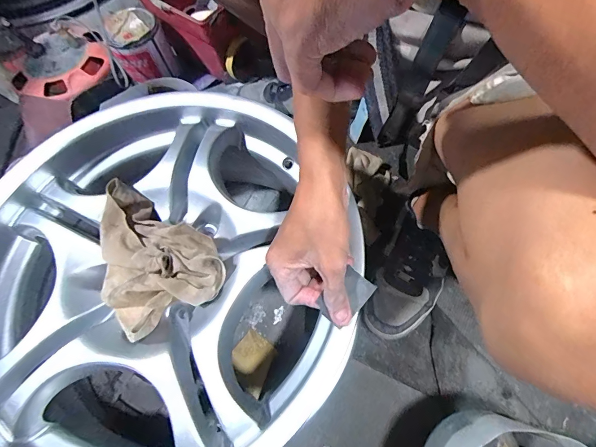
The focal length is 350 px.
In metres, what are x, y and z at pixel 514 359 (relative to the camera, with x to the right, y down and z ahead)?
(0.108, 0.068, 0.166)

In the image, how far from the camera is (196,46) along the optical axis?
71.2 centimetres

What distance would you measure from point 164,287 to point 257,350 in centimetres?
21.5

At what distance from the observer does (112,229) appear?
0.42m

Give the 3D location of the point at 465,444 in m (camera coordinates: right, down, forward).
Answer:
(0.174, 0.229, 0.350)

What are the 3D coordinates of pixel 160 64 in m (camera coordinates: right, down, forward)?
(-0.265, -0.311, 0.718)

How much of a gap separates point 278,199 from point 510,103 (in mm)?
438

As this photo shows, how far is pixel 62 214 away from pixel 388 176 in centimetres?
50.7

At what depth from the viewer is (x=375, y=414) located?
493 mm

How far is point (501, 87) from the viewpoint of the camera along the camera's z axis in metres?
0.26

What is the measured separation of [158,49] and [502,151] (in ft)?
2.21

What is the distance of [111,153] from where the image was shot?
51.3 cm

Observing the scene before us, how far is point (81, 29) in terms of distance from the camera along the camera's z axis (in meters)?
0.73

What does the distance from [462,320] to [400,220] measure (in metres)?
0.18

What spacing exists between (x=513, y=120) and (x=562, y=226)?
136mm

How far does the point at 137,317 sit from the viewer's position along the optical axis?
399 mm

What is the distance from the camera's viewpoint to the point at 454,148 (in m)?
0.30

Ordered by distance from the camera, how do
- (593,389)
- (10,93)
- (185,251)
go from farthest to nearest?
(10,93) > (185,251) > (593,389)

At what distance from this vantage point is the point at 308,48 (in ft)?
0.51

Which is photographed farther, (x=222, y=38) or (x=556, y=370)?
(x=222, y=38)

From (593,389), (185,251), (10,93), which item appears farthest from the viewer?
(10,93)

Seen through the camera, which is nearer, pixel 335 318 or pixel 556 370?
pixel 556 370

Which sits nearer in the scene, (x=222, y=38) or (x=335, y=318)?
(x=335, y=318)
